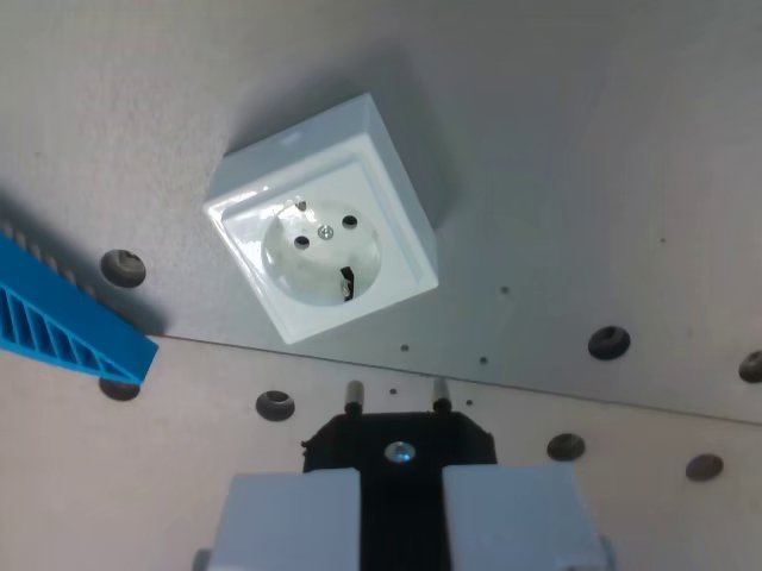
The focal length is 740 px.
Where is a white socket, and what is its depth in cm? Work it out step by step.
Position in the image: (313, 202)
Edge pixels: (279, 133), (361, 315)
Apparent size = sqrt((361 - 279)^2 + (315 - 133)^2) = 200 px
Real size: about 7.3 cm
Depth = focal length * real size / apparent size = 740 * 7.3 / 200 = 27.0 cm
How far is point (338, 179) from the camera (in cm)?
23.2
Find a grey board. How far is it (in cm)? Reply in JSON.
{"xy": [578, 139], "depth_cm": 27.7}
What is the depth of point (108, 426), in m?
0.34
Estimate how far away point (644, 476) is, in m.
0.36
